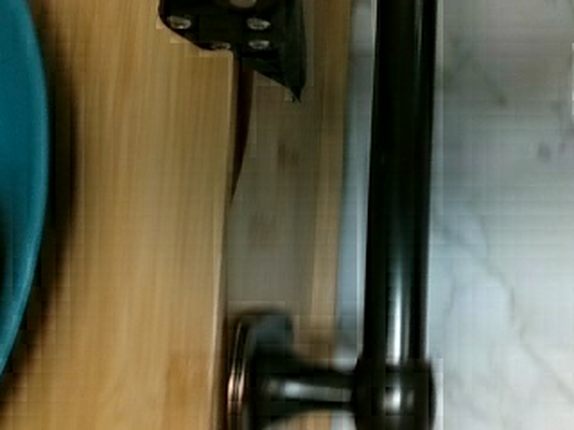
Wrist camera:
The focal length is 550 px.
In the actual world, point (117, 325) is how far from point (259, 249)?
a: 2.2 inches b: 3.9 inches c: 1.2 inches
a
Checking: how far is point (9, 115) from my camera right now?
a: 14.4 inches b: 3.4 inches c: 29.6 inches d: 7.0 inches
d
How far apart, point to point, are point (9, 115) and point (248, 115)?
a: 2.9 inches b: 9.8 inches c: 6.5 inches d: 4.3 inches
a
How far is point (573, 350) from me, looking through this camera?
a: 9.4 inches b: 5.1 inches
a
Does the camera see point (117, 325) at a greater distance than point (259, 249)?
a: No b: Yes
a
Could you tell me how far apart point (442, 67) and point (463, 309) really are?
a: 4.7 inches b: 8.0 inches c: 13.6 inches
a
Is point (463, 309) in excess of 4 inches from the lens?
a: Yes b: No
a
